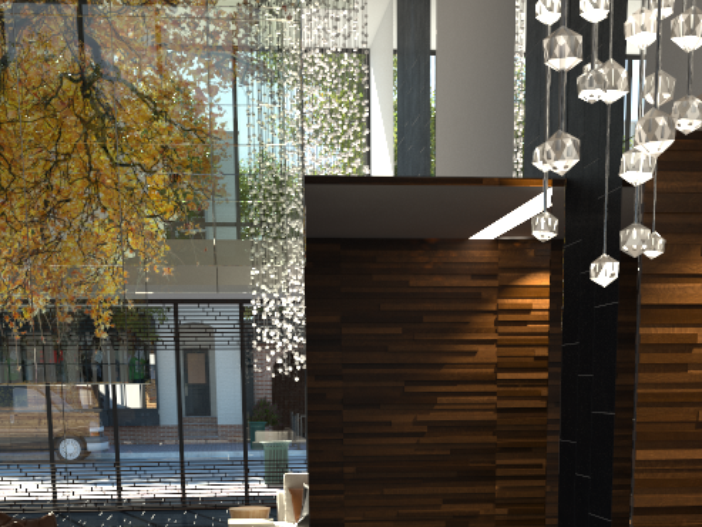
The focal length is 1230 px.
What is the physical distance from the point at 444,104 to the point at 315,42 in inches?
31.3

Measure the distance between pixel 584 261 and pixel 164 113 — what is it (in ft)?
7.84

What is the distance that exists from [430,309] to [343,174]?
123 inches

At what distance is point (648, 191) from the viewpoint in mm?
6211

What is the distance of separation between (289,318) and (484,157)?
4.74ft

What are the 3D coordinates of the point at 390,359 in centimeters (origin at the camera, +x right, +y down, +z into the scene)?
(32, 76, 1033)

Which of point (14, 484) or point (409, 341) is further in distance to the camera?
point (409, 341)

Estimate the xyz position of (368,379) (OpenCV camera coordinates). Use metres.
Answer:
(0.14, 0.92, 10.29)

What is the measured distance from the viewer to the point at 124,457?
283 inches

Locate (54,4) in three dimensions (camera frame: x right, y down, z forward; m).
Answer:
(-1.40, -1.15, 6.48)

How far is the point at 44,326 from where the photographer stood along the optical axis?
6.32 m

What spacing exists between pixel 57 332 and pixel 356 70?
235 cm

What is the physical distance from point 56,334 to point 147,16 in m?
1.55

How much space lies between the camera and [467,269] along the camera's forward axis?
412 inches

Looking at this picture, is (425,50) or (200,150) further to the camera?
(425,50)

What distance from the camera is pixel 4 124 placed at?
6401 mm

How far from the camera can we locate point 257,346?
734 centimetres

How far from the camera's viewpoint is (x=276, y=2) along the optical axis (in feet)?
21.6

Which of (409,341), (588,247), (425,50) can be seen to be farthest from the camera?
(409,341)

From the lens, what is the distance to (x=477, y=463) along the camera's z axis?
33.9ft

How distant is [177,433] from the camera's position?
7.24 metres

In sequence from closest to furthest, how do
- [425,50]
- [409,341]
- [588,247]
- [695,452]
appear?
[695,452] → [588,247] → [425,50] → [409,341]
